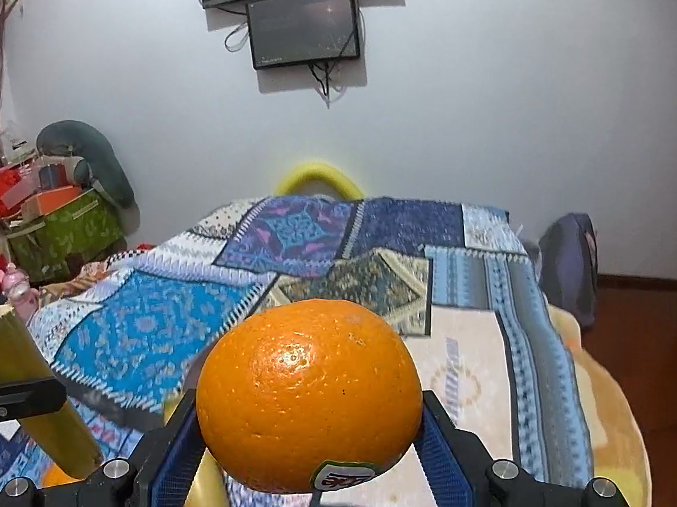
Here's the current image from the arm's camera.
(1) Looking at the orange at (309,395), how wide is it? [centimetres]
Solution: Approximately 6.2 cm.
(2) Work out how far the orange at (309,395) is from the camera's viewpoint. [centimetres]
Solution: The orange at (309,395) sits about 8.5 cm away.
